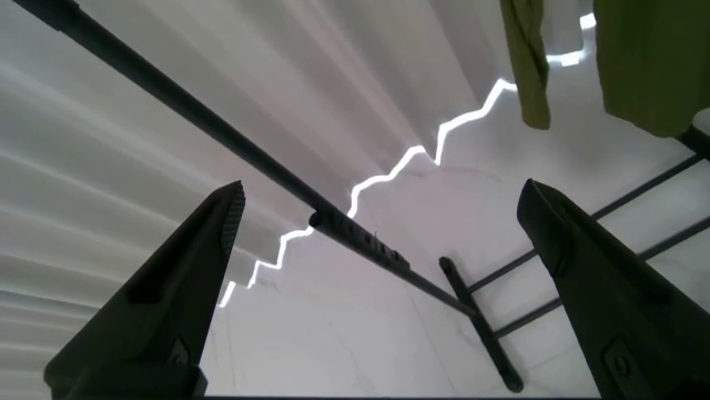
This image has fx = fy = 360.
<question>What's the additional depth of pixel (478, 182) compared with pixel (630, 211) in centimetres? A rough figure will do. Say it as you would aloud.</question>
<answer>Twenty-seven centimetres.</answer>
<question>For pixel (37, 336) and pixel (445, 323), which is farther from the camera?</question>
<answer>Pixel (37, 336).</answer>
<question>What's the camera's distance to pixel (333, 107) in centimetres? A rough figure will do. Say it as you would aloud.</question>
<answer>One hundred eleven centimetres.</answer>
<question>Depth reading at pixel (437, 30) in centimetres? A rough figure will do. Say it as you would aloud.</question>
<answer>One hundred four centimetres.</answer>
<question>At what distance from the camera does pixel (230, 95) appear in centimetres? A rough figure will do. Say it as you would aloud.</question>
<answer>Ninety-seven centimetres.</answer>
